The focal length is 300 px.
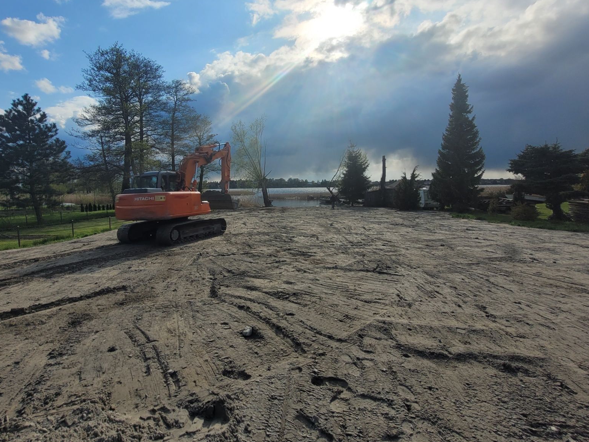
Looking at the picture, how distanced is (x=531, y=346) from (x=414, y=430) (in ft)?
7.23

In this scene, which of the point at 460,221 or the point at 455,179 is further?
the point at 455,179

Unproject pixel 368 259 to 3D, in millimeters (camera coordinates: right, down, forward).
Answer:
(1791, 930, 7861)

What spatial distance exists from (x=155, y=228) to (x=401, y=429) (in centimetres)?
1058

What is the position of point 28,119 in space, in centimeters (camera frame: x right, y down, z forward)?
(-2404, -909, 2409)

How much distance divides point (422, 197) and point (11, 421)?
30.1m

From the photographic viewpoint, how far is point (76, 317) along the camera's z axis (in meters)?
4.33

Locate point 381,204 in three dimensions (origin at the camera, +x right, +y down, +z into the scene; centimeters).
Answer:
(906, -198, 3308)

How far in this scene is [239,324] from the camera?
4.16 meters

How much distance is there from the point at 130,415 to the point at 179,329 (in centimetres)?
152

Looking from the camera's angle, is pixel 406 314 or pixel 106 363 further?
pixel 406 314

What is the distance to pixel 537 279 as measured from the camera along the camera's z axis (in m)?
6.49

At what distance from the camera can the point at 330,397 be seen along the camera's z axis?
2813 mm

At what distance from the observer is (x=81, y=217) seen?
26641 millimetres

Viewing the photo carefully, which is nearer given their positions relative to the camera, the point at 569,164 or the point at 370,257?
the point at 370,257

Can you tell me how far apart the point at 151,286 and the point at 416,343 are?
15.4ft

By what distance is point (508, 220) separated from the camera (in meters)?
17.8

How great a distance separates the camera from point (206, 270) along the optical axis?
6.87 meters

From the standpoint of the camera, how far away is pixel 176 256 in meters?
8.26

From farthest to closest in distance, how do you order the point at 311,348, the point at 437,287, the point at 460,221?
the point at 460,221 → the point at 437,287 → the point at 311,348

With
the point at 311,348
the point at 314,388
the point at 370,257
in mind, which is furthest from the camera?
the point at 370,257

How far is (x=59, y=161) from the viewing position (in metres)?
25.4

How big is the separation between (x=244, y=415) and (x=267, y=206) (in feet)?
102
